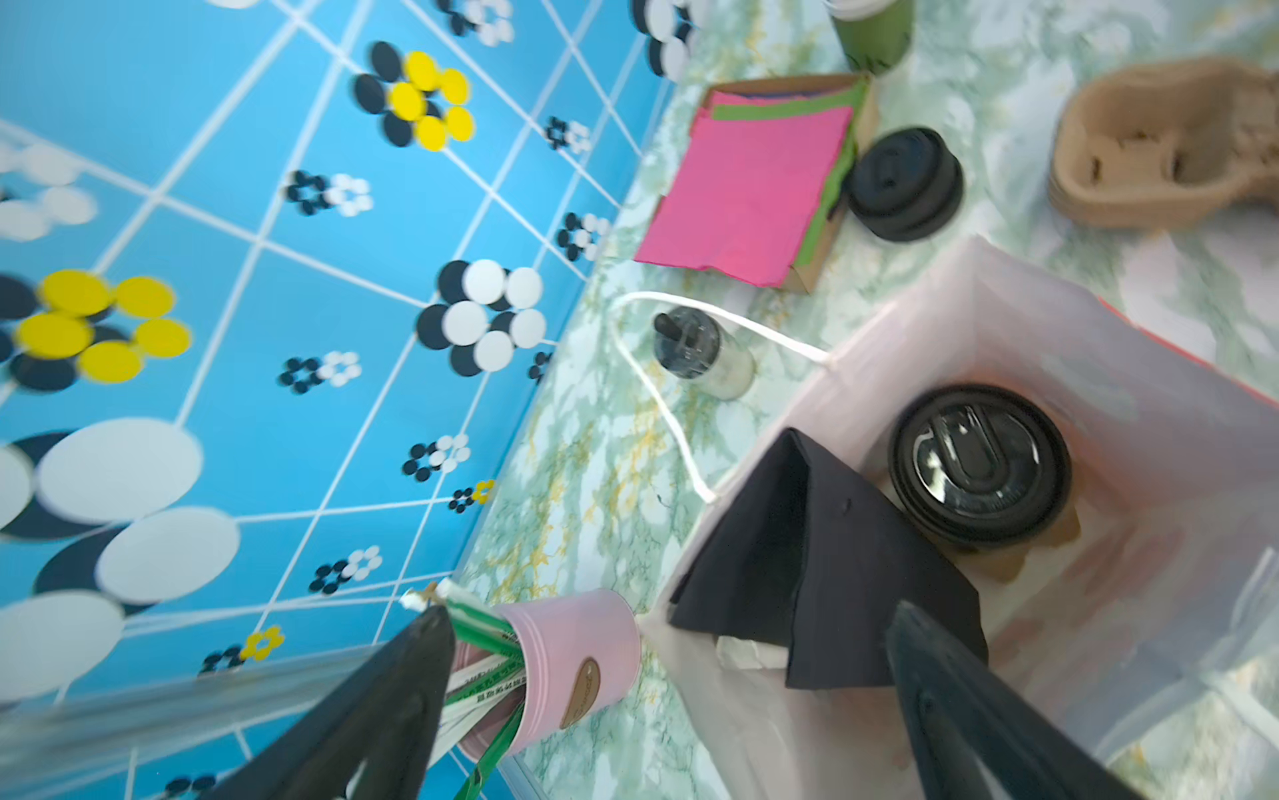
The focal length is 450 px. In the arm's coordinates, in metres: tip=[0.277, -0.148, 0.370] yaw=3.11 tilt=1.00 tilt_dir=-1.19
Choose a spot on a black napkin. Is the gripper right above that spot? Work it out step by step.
Black napkin: pixel (817, 553)
Spot straight below the gripper: (798, 606)
Gap right in the image ≈ 0.007 m
Gap up in the image ≈ 0.018 m
Image right, in the arm's axes = (cos(yaw), sin(yaw)) = (cos(3.11), sin(3.11)) = (-1.000, 0.032)
Image up, in the arm's axes = (-sin(yaw), cos(yaw)) = (-0.032, -1.000)
Move = gap right * image right + gap up * image up = 0.007 * (-1.000, 0.032) + 0.018 * (-0.032, -1.000) = (-0.008, -0.018) m
New position = tip + move = (0.277, -0.148) + (-0.008, -0.018) = (0.269, -0.166) m
Length of the move = sqrt((-0.008)^2 + (-0.018)^2) = 0.01970 m
Lined up (within 0.02 m)? 0.01970 < 0.02, so yes
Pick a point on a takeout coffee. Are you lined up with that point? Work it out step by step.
Takeout coffee: pixel (979, 467)
Spot straight below the gripper: (798, 606)
Gap right in the image ≈ 0.075 m
Gap up in the image ≈ 0.061 m
Image right, in the arm's axes = (cos(yaw), sin(yaw)) = (cos(3.11), sin(3.11)) = (-1.000, 0.032)
Image up, in the arm's axes = (-sin(yaw), cos(yaw)) = (-0.032, -1.000)
Move = gap right * image right + gap up * image up = 0.075 * (-1.000, 0.032) + 0.061 * (-0.032, -1.000) = (-0.077, -0.059) m
New position = tip + move = (0.277, -0.148) + (-0.077, -0.059) = (0.200, -0.207) m
Length of the move = sqrt((-0.077)^2 + (-0.059)^2) = 0.097 m
Lined up (within 0.02 m)? 0.097 >= 0.02, so no
